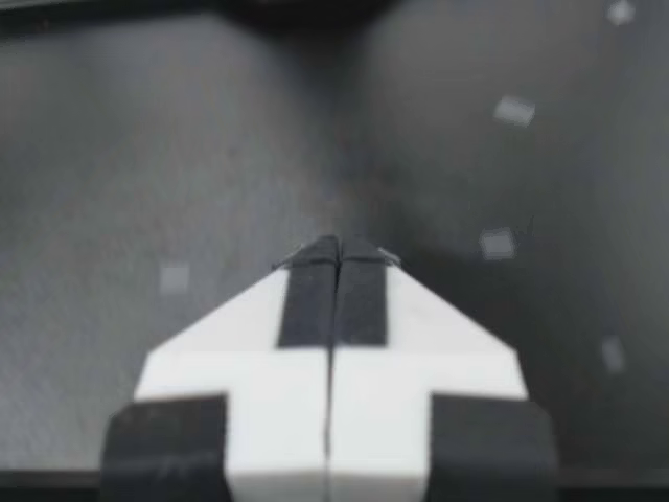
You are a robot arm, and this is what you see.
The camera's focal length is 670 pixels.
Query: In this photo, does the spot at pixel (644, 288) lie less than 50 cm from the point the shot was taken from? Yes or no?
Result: Yes.
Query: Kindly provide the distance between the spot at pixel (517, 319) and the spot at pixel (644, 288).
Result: About 8.1 cm.
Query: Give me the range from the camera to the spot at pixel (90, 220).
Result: About 47.3 cm.
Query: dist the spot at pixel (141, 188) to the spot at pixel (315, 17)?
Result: About 23.6 cm.
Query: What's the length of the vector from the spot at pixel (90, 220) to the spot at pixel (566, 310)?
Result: About 32.6 cm.
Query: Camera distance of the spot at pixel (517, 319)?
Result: About 39.7 cm.
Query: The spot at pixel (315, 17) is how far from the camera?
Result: About 59.8 cm.
